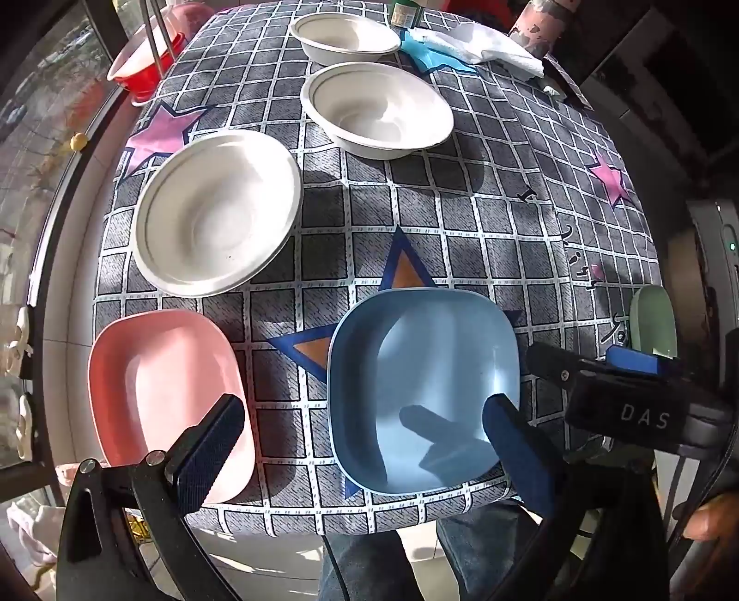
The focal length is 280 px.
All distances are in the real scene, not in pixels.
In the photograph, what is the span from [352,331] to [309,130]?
0.865ft

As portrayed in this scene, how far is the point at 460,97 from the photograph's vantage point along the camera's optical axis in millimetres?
344

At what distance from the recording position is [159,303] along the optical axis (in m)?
0.246

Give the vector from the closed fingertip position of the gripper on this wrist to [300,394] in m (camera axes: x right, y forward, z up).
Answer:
(-0.059, 0.124, -0.039)

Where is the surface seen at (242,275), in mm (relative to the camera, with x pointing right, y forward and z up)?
(-95, 206, 30)

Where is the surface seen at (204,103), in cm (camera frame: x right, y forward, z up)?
(-23.8, 28.5, 31.5)

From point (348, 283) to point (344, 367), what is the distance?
0.290ft

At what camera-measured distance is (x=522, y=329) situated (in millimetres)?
291

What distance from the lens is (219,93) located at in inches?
11.49

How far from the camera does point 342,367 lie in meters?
0.221

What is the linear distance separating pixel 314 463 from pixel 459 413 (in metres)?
0.143

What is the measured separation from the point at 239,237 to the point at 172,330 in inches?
4.61

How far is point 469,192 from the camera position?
0.313 meters

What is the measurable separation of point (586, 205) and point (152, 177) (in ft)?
2.039

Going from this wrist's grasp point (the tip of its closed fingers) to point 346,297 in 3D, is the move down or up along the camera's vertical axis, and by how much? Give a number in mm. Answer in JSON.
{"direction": "up", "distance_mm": 51}

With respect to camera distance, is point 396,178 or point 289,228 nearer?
point 289,228

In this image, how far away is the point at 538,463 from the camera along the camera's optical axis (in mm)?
64

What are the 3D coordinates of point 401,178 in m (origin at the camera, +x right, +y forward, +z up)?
(0.043, 0.302, 0.158)

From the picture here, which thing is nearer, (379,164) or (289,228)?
(289,228)

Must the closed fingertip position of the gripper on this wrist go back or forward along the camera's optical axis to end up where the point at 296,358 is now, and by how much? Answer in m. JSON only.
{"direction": "forward", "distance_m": 0.128}

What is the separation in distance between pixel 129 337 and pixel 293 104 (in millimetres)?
353

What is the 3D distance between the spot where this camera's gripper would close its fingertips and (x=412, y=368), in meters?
0.112

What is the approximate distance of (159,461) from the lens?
61mm

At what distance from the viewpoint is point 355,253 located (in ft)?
0.919
